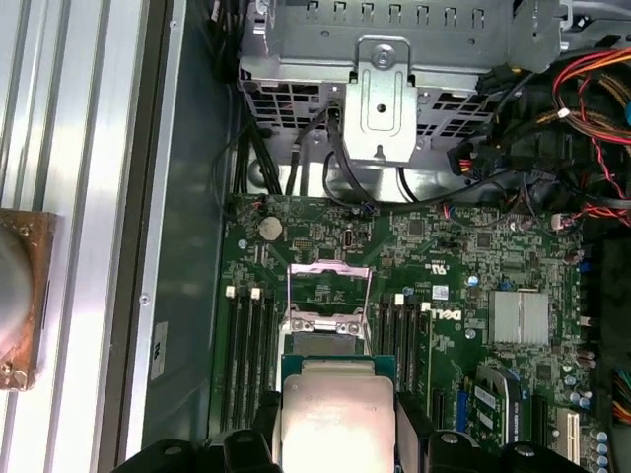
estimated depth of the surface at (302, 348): 31.8 cm
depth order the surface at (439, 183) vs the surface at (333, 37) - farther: the surface at (439, 183)
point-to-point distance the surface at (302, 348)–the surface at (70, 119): 30.9 cm
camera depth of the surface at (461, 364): 31.9 cm
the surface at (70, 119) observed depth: 37.2 cm
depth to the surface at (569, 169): 28.1 cm
